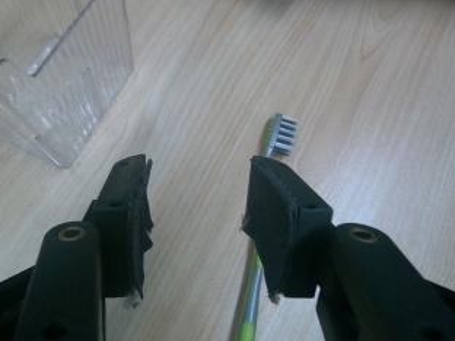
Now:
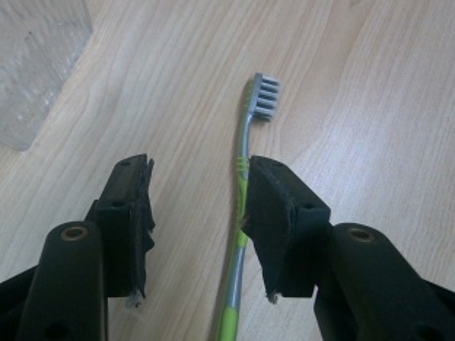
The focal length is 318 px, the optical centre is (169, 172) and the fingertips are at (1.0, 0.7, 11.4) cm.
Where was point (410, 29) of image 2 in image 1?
[415, 83]
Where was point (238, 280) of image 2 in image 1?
[255, 298]
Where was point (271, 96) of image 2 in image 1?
[290, 134]
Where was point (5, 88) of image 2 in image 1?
[61, 112]
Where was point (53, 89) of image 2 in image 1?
[96, 117]
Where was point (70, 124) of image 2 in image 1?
[109, 148]
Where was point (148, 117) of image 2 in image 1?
[178, 146]
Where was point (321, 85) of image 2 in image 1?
[335, 126]
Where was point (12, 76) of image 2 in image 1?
[68, 103]
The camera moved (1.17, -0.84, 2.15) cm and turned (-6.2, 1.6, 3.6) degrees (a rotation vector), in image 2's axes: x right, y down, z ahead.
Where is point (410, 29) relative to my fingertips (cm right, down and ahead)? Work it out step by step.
In image 1: (415, 83)
Lens distortion: small
Without the rotation = (415, 83) rotated by (6.2, -1.6, -3.6) degrees = (403, 31)
Parallax in x = 403 − 410 = -7 px, too small to triangulate
Depth ≈ 20.9 cm
Right of the camera ≈ 16.1 cm
Down from the camera ≈ -9.5 cm
Offset = (right, down, depth) − fingertips = (16.1, -9.5, 20.9) − (1.0, 0.7, 11.4) = (15.1, -10.2, 9.5) cm
Between the fingers? no
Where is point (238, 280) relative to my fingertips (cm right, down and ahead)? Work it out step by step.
In image 1: (255, 298)
Lens distortion: small
Without the rotation = (255, 298) rotated by (6.2, -1.6, -3.6) degrees = (249, 254)
Parallax in y = 254 − 280 = -26 px
Pixels from centre = 254 − 172 = 82 px
Depth = (focal length × move down − pixels from centre × move ahead) / parallax = (318 × (-0.84) − 82 × 2.15) / (-26) = (-267.12 − 176.3) / (-26) = -443.42 / (-26) = 17.1 cm
Right of the camera = (x − centre x) × depth / focal length = (238 − 169) × 17.1 / 318 = 3.7 cm
Down from the camera = (y − centre y) × depth / focal length = (280 − 172) × 17.1 / 318 = 5.8 cm
Offset = (right, down, depth) − fingertips = (3.7, 5.8, 17.1) − (1.0, 0.7, 11.4) = (2.7, 5.1, 5.7) cm
Between the fingers? no
